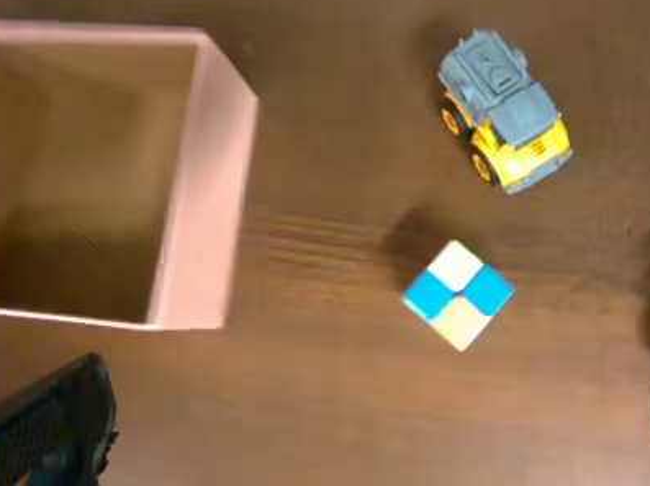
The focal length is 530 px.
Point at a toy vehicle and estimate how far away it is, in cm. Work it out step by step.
Position in the image: (498, 108)
Edge pixels: (457, 46), (541, 179)
Size in pixels = √((541 − 457)² + (179 − 46)²) = 157 px
Physical size ≈ 10.9 cm
Depth = focal length × physical size / size in pixels = 530 × 10.9 / 157 = 36.8 cm
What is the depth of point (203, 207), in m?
0.35
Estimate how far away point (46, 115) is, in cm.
45.9
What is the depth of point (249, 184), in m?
0.42
